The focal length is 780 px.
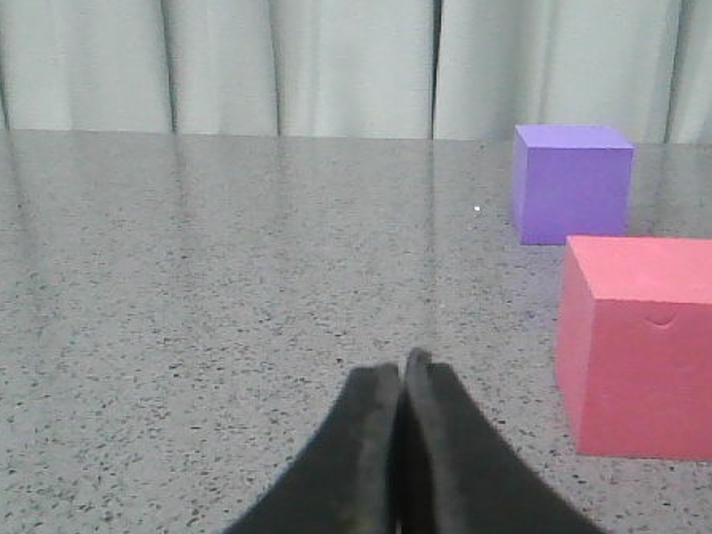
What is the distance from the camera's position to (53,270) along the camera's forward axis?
0.438 metres

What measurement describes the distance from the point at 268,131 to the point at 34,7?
9.17 inches

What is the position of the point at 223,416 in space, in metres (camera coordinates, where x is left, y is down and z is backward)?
(0.049, 0.056, -0.300)

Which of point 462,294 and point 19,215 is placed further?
point 19,215

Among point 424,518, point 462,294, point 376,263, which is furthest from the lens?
point 376,263

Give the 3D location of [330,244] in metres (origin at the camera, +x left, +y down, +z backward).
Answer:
(0.015, -0.013, -0.471)

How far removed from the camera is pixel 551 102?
70.8cm

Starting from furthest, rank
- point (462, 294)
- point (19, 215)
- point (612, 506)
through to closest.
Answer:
point (19, 215) → point (462, 294) → point (612, 506)

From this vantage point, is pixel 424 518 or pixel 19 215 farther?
pixel 19 215

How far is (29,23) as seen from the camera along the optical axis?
722mm

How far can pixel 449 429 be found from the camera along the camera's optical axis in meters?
0.096

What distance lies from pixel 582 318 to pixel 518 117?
1.605ft

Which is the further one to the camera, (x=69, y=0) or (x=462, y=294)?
(x=69, y=0)

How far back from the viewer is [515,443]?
0.279m

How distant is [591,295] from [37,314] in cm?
26.4

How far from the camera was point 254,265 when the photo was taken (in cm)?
44.0

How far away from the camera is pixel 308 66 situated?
716 mm

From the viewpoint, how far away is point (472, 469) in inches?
3.40

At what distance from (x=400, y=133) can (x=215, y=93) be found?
0.174 meters

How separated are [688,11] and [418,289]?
1.421 feet

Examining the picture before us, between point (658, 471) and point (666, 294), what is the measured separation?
6.1 cm

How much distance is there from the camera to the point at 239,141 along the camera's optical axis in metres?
0.716

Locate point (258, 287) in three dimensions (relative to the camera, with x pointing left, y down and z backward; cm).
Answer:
(5.1, 1.1, -41.2)
